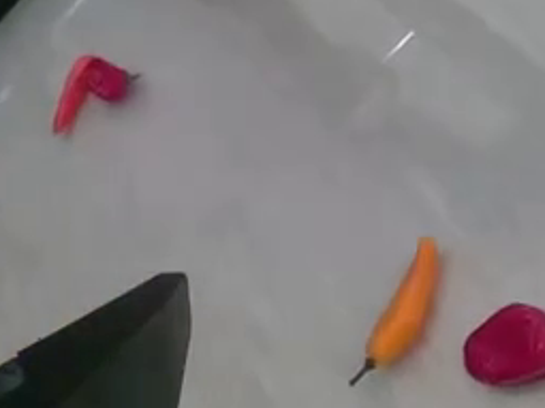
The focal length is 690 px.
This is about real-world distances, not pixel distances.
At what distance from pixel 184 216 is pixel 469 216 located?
0.159 metres

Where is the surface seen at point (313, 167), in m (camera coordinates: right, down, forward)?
(0.021, -0.018, 0.343)

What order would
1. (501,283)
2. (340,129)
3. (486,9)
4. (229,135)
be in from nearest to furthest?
(501,283)
(486,9)
(340,129)
(229,135)

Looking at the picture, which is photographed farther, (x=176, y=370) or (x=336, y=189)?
(x=336, y=189)

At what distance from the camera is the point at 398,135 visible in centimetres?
32.2

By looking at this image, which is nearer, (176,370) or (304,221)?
(176,370)

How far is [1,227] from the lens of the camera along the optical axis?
47.3 centimetres

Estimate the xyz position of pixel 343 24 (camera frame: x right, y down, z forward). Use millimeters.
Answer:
(38, -95, 364)

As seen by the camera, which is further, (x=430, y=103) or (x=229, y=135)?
(x=229, y=135)

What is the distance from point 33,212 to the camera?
18.08 inches

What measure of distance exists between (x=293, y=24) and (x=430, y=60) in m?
0.092

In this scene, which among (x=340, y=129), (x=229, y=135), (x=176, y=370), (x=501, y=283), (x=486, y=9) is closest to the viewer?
(x=176, y=370)

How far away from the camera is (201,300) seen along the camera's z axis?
354 mm

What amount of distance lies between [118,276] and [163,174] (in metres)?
0.062

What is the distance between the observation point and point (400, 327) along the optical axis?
276 millimetres

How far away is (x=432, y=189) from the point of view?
11.90 inches

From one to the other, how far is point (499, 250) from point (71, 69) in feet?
1.100

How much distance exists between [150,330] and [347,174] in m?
0.250

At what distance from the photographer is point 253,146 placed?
370mm

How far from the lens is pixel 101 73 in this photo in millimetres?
442

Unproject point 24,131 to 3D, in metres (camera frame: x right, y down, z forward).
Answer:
(-0.173, -0.051, 0.497)

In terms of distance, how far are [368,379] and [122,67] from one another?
0.890 feet

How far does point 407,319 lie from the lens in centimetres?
27.6
